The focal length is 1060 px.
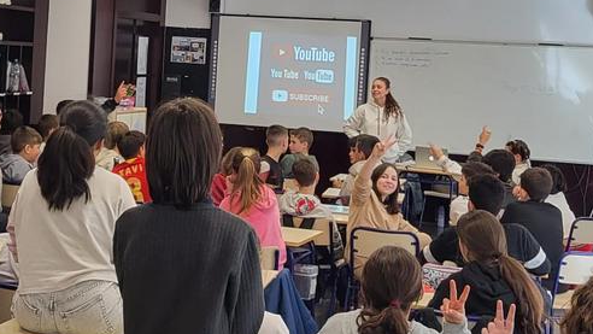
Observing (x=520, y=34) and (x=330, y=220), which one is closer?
(x=330, y=220)

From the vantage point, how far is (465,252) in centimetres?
441

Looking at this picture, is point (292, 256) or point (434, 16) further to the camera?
point (434, 16)

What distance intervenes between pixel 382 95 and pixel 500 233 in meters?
6.13

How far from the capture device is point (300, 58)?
1309 centimetres

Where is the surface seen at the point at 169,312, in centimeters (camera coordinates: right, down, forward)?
(-34, 39, 283)

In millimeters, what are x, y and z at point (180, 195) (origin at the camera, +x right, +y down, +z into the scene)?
(-311, 77, 2812)

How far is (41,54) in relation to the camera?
10894mm

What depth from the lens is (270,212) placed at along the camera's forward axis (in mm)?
5692

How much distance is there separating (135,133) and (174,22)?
705 centimetres

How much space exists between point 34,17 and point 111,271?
7.43m

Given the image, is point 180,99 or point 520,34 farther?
point 520,34

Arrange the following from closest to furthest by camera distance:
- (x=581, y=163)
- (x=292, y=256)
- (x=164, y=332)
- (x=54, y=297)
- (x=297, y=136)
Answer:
(x=164, y=332), (x=54, y=297), (x=292, y=256), (x=297, y=136), (x=581, y=163)

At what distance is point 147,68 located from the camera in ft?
43.4

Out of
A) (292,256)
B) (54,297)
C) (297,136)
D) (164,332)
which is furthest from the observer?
(297,136)

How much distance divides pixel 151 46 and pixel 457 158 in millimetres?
4042

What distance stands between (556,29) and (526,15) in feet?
1.25

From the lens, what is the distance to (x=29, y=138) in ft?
23.6

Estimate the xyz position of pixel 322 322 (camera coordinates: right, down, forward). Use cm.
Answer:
(17, 106, 731)

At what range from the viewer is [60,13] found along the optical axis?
1116 cm

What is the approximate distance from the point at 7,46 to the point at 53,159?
7.26 metres

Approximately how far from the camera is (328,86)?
13062 millimetres

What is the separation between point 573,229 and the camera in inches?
304
